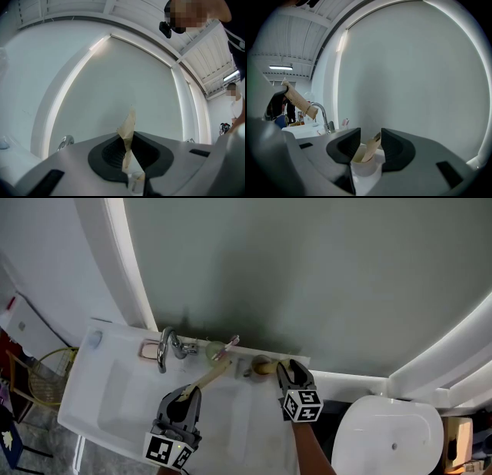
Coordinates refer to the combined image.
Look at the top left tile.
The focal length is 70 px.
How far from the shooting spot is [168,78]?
114.2 cm

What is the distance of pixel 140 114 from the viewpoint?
1.985 ft

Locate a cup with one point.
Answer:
(137,180)

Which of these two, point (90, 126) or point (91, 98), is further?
point (91, 98)

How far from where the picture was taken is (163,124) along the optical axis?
2.157 ft

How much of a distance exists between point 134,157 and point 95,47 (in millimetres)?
1239

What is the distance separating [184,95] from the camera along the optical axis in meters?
0.95

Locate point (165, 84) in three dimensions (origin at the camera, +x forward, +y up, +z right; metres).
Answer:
(0.986, 0.246, 0.717)

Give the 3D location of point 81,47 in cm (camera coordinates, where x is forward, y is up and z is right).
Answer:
(46.9, 44.8, -38.0)

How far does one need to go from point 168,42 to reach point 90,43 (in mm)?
1743

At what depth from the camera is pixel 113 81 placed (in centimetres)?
64.5

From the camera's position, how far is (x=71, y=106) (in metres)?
0.44

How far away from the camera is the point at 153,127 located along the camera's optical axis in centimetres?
59.7

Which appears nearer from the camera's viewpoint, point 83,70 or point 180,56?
point 83,70

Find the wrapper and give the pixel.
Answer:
(129, 134)

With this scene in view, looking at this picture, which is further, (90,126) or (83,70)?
(83,70)

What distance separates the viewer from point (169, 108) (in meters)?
0.80

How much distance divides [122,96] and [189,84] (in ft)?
8.46

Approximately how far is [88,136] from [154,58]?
170.7 centimetres
